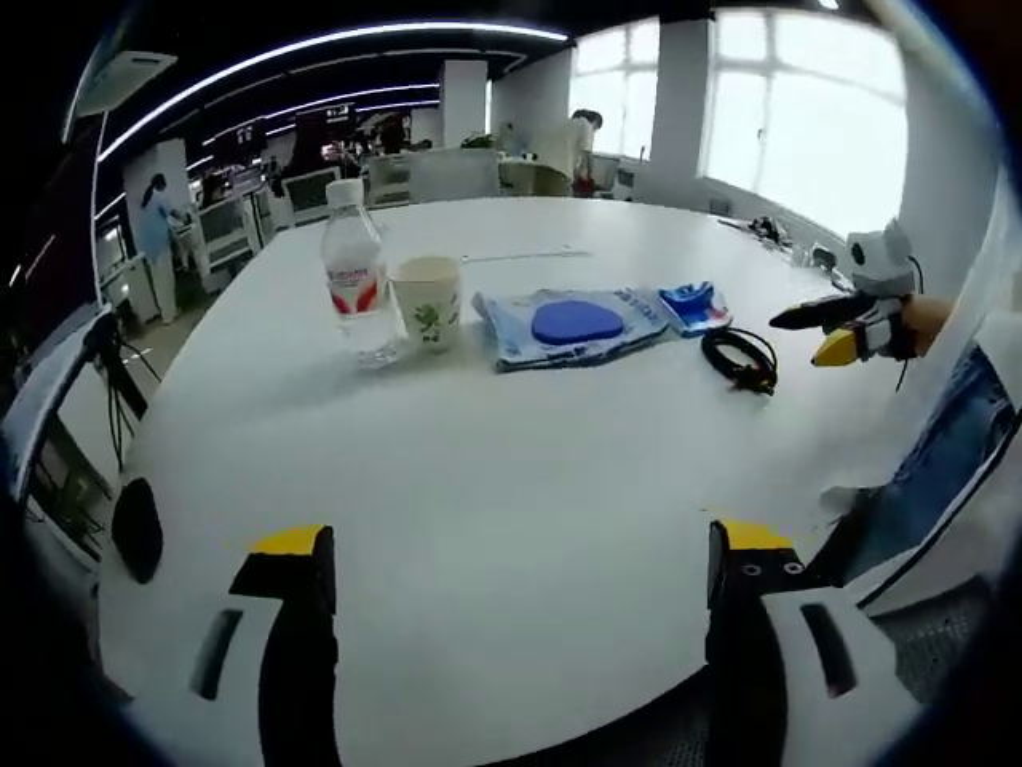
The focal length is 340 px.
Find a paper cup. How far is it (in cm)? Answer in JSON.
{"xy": [427, 302], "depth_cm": 28.9}
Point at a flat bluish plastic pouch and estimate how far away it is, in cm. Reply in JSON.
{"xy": [567, 325], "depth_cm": 35.6}
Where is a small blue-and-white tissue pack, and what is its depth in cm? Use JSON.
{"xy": [693, 304], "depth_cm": 41.6}
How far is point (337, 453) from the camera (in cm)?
22.8
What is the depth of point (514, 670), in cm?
12.6
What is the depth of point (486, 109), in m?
4.40
